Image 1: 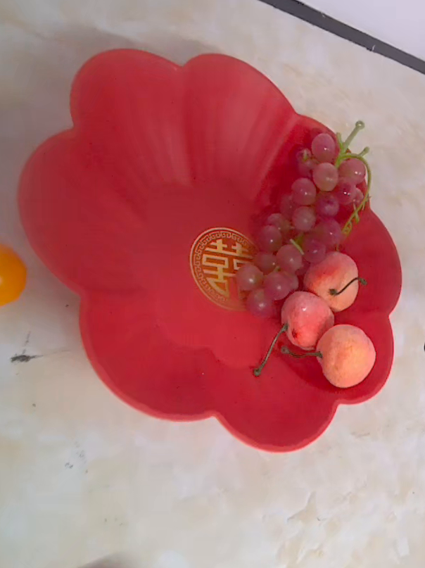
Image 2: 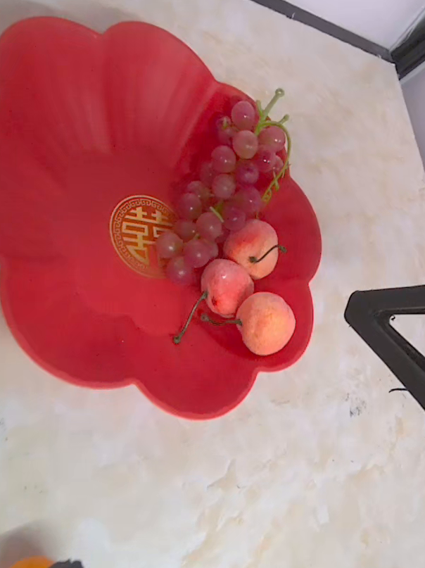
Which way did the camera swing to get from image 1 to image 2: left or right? right
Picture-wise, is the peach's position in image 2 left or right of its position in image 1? left
